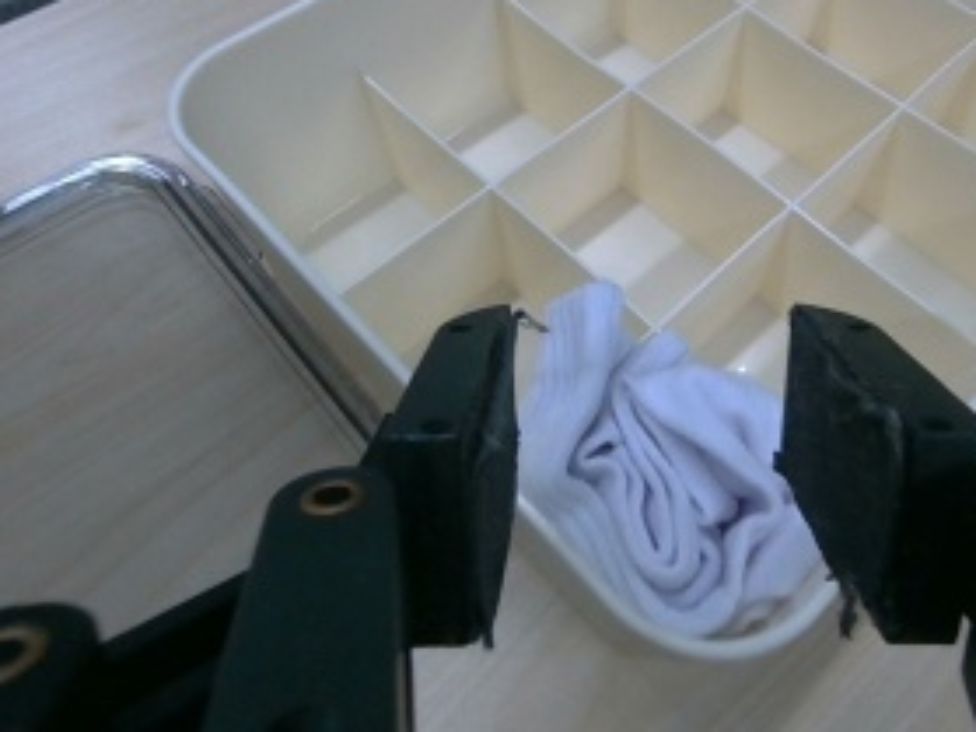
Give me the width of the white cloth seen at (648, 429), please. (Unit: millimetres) 50
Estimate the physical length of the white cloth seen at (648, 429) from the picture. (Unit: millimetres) 72
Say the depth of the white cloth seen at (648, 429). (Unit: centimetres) 15.6
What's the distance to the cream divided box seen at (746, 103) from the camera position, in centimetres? 27.8
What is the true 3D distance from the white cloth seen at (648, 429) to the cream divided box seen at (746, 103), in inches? 6.5
